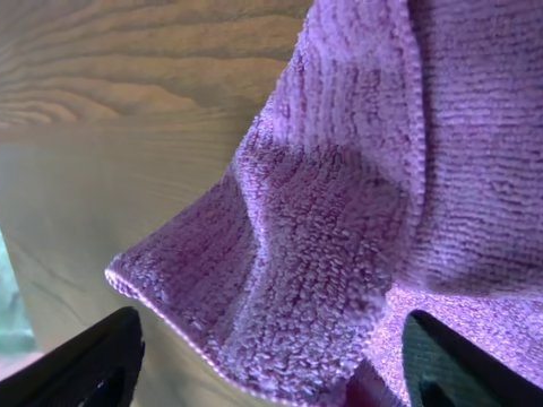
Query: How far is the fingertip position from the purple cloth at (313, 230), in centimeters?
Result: 3.0 centimeters
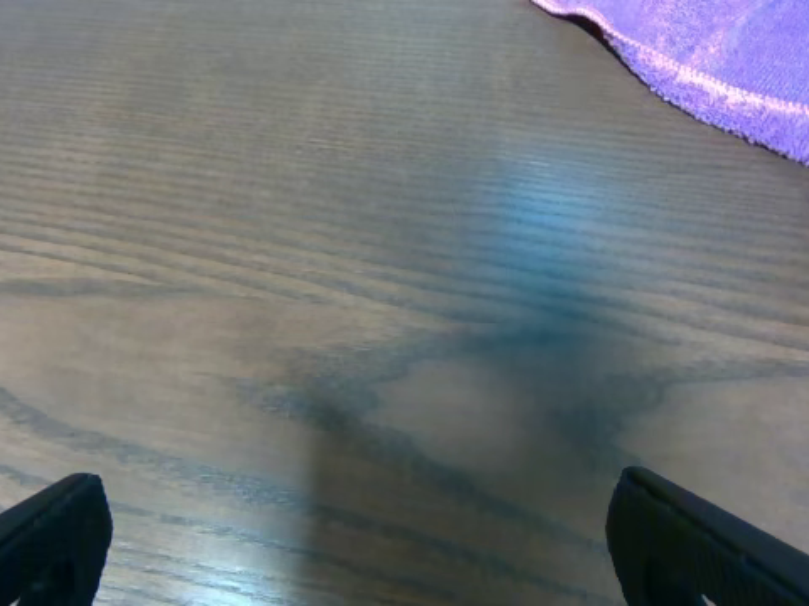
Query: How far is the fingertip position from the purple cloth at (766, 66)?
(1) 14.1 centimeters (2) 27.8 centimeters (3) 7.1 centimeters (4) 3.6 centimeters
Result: (2)
